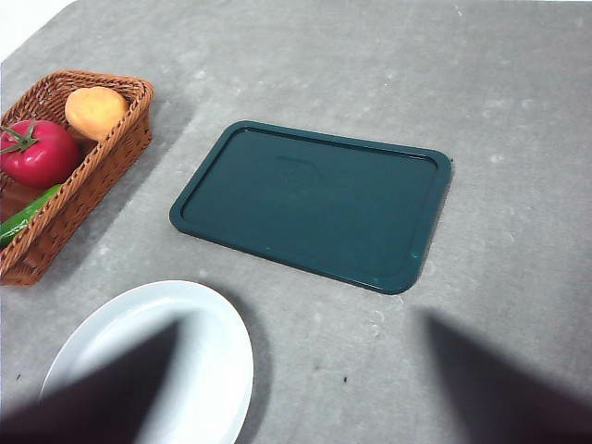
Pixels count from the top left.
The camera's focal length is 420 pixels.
depth reading for the surface at (125, 169) ... 50.4 cm
the bare table seen at (518, 111) depth ... 44.1 cm
measured depth of the dark green tray seen at (310, 203) ... 42.2 cm
viewer distance to the surface at (7, 129) ... 45.1 cm
